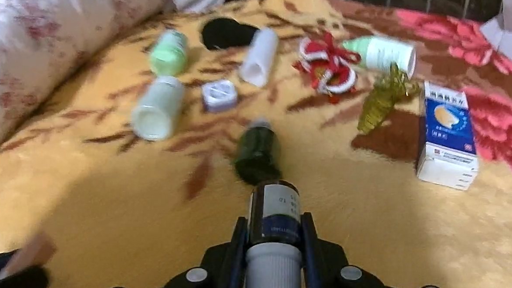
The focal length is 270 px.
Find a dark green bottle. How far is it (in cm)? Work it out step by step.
Position in the image: (257, 154)
Endpoints: (233, 158), (278, 149)
Apparent span = sqrt((278 - 233)^2 + (158 - 149)^2) = 46 px
Actual span ≈ 3.4 cm
Distance = focal length * actual span / apparent span = 270 * 3.4 / 46 = 20.0 cm
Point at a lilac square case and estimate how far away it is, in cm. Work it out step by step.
Position in the image: (220, 94)
Endpoints: (202, 99), (237, 92)
Apparent span = sqrt((237 - 202)^2 + (99 - 92)^2) = 36 px
Actual span ≈ 3.7 cm
Distance = focal length * actual span / apparent span = 270 * 3.7 / 36 = 27.8 cm
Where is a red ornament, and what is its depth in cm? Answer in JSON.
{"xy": [326, 66], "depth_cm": 26.5}
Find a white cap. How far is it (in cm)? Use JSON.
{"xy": [274, 249], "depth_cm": 9.8}
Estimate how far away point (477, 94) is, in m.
0.285
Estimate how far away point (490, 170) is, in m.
0.202
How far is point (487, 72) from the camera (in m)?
0.334
